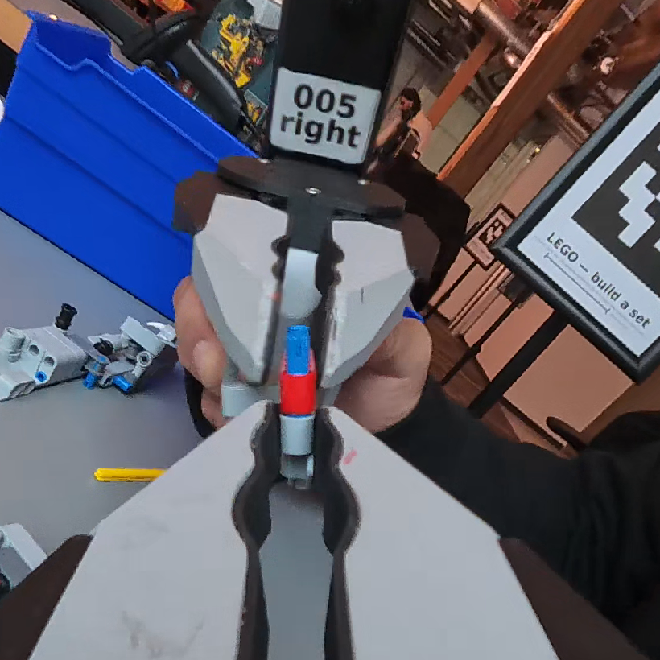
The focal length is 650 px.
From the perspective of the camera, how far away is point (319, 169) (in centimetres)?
28.3

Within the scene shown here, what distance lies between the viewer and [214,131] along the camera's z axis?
23.59 inches

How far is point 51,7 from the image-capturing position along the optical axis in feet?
2.651

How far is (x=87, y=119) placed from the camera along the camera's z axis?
1.283ft

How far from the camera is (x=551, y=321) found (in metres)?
0.866

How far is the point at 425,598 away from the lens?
7.9 centimetres

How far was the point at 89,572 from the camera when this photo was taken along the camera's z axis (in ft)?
0.267

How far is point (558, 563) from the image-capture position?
368mm
